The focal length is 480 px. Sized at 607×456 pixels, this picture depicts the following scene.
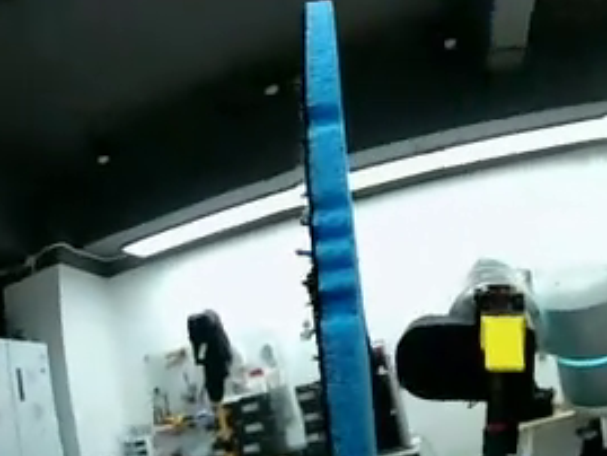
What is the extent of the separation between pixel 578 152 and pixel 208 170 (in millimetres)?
2813

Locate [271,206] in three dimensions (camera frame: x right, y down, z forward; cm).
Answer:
(-21.9, -15.1, 330.7)

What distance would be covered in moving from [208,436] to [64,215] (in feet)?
7.30

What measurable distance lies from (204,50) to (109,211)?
1.55 m

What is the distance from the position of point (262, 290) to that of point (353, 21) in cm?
201.7

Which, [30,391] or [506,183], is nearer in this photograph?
[30,391]

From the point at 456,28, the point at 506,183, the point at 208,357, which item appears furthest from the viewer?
the point at 506,183

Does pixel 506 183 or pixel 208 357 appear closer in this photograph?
pixel 208 357

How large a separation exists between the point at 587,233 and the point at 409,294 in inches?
54.94

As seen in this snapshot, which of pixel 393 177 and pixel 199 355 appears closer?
pixel 199 355

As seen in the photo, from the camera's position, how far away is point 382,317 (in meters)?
3.22

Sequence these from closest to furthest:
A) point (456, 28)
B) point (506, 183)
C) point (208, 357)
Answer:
point (208, 357), point (456, 28), point (506, 183)

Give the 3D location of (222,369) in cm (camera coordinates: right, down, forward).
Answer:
(-48.3, 79.9, 265.1)

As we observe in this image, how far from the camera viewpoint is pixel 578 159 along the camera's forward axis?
3.21 metres

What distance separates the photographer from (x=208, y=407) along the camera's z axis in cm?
337.5

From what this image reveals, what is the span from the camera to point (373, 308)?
3.26 metres

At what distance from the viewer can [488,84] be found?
3109 millimetres

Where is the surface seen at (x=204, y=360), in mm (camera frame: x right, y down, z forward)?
(-595, 753, 2682)

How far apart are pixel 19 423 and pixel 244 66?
9.274ft

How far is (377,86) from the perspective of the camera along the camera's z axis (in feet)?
10.84

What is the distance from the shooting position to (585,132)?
292.4cm

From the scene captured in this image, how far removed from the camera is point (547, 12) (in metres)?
2.86

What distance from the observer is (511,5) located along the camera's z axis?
2.36 m
